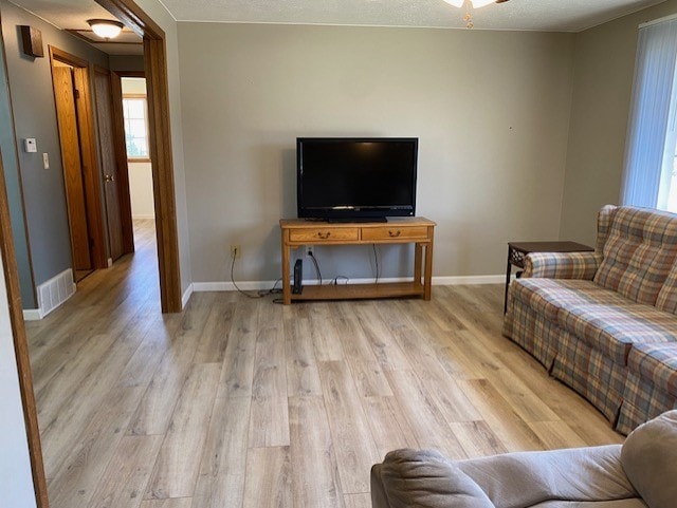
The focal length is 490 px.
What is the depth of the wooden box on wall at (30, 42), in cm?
370.7
